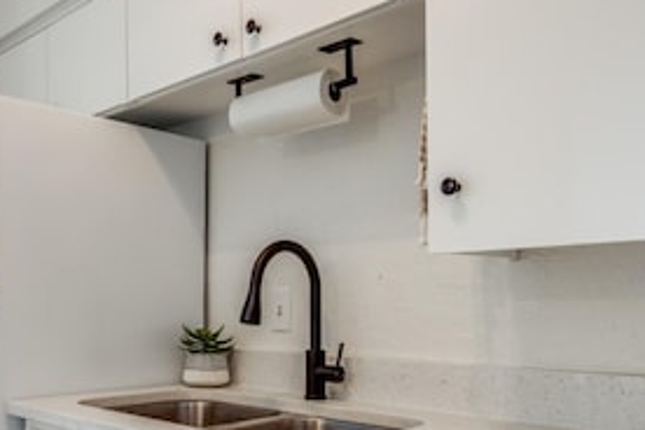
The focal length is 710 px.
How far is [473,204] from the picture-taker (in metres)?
1.23

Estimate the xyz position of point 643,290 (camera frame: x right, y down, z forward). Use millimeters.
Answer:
(563, 146, 1367)

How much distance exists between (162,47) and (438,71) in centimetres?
81

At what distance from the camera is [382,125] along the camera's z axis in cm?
176

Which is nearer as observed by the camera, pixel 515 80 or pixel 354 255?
pixel 515 80

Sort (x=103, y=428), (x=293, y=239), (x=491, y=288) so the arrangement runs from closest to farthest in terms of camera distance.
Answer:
(x=103, y=428), (x=491, y=288), (x=293, y=239)

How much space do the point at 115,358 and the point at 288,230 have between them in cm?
58

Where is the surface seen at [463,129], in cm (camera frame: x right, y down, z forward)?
(22, -13, 125)

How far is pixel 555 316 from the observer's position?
4.81 feet

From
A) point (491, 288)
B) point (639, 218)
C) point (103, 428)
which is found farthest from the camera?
point (491, 288)

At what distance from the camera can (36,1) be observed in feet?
7.31

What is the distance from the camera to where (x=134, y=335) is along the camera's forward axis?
1878 millimetres

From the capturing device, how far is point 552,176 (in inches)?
45.7

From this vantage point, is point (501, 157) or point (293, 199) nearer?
point (501, 157)

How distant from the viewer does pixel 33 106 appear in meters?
1.74

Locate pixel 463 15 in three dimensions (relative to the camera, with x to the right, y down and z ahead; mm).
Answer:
(220, -319, 1273)

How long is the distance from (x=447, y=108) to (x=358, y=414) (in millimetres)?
692

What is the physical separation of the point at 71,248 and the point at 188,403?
0.51 metres

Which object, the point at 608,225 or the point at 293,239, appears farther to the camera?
the point at 293,239

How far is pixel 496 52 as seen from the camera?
1.23m

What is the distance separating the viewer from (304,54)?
164 cm

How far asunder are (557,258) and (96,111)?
127 cm

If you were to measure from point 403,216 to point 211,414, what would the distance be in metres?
0.71
